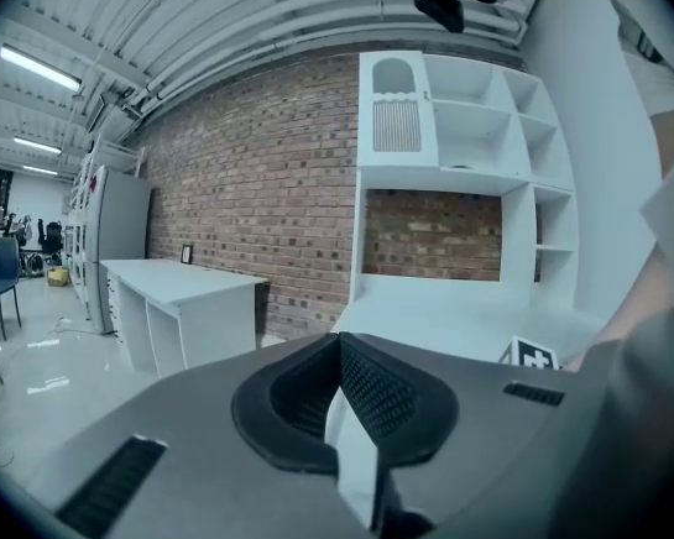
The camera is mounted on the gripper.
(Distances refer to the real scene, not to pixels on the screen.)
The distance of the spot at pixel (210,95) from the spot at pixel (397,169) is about 198.9 centimeters.
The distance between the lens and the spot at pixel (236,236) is 114.8 centimeters.
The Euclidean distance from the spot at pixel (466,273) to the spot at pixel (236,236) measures 139.7 centimeters.
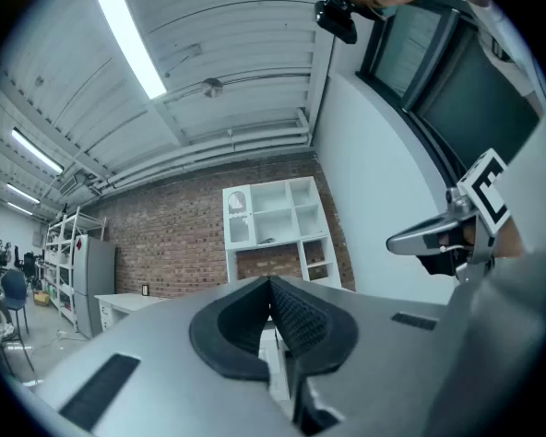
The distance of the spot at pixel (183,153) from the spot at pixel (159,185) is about 85.1 centimeters.
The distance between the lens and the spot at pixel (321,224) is 143.4 centimeters.
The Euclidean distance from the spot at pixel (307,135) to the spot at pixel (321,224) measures 121.5 centimeters.
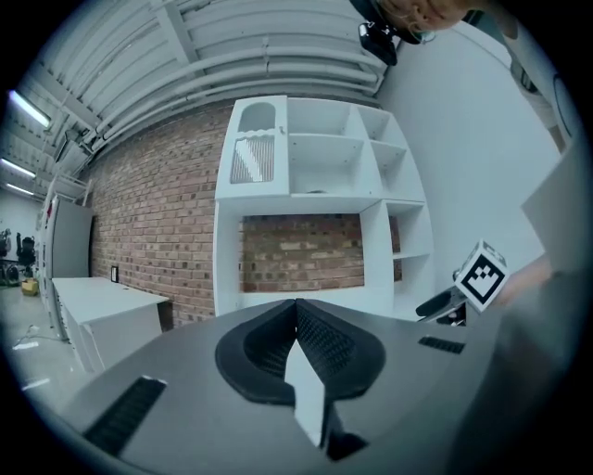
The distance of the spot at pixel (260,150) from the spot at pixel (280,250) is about 53.5 centimeters.
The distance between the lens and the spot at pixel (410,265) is 66.3 centimeters.
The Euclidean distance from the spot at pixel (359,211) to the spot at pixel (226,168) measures 70.6 centimeters.
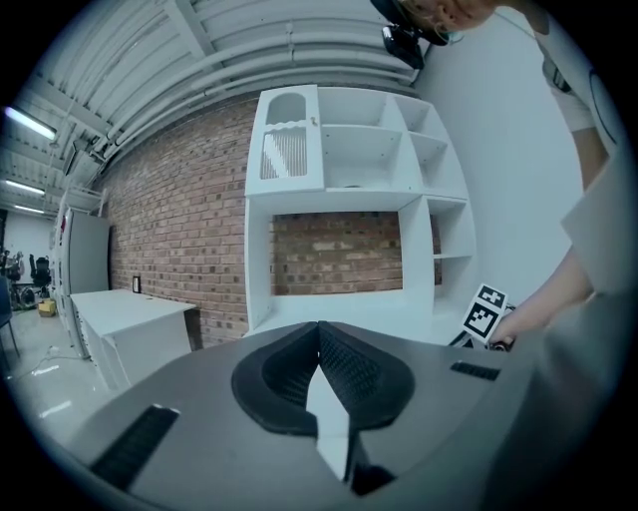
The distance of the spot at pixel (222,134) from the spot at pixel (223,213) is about 69.3 centimeters.
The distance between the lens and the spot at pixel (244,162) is 86.5 centimeters.
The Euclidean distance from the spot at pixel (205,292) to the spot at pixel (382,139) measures 134.4 centimeters.
